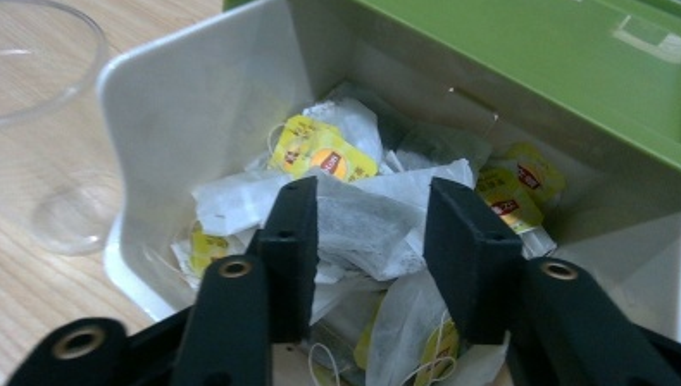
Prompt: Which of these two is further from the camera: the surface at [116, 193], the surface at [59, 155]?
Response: the surface at [116, 193]

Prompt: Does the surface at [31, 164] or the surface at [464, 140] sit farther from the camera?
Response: the surface at [464, 140]

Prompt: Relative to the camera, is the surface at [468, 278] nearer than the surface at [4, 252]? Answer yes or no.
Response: yes

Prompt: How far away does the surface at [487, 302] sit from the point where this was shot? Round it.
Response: approx. 7 cm

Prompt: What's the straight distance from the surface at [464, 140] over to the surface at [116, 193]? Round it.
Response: approx. 16 cm

